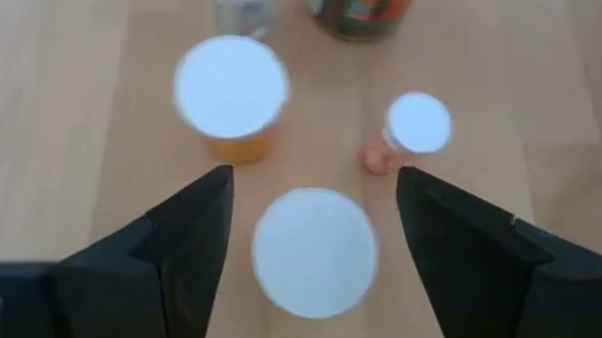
**If you scanned the image starting at its right edge, which would you reach last, the small white-capped bottle at <416, 136> or the white cap at <315, 252>?**
the white cap

**Taking the top-left corner as the origin, which would have the maximum y pixel coordinate, the small white-capped bottle at <416, 136> or the white cap at <315, 252>?**
the white cap

**Zoomed in at the top of this image and scrolling down, which of the small white-capped bottle at <416, 136> or the white cap at <315, 252> comes into view first?**
the small white-capped bottle

